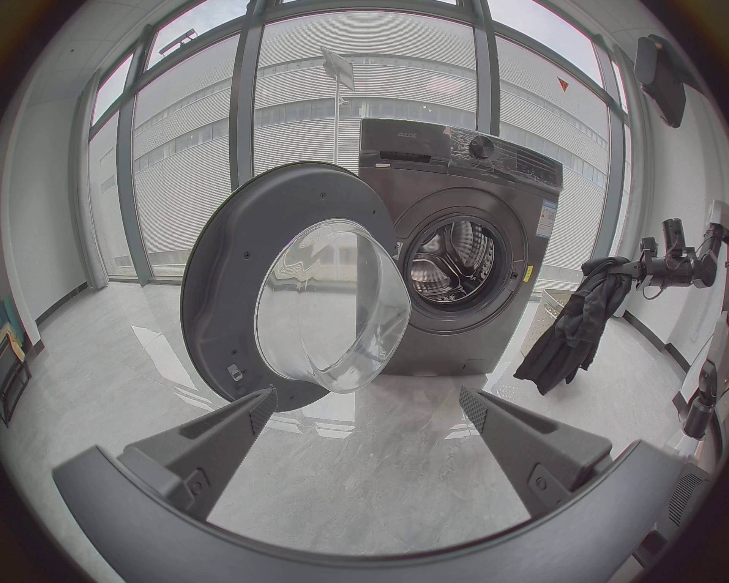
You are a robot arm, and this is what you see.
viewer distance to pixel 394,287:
15.1 inches
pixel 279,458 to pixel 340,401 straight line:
10.9 inches
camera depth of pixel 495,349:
25.9 inches
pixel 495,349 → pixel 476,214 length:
20.4 inches
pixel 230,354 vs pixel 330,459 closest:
pixel 230,354
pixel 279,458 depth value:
17.4 inches
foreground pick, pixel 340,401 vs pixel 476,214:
pixel 476,214
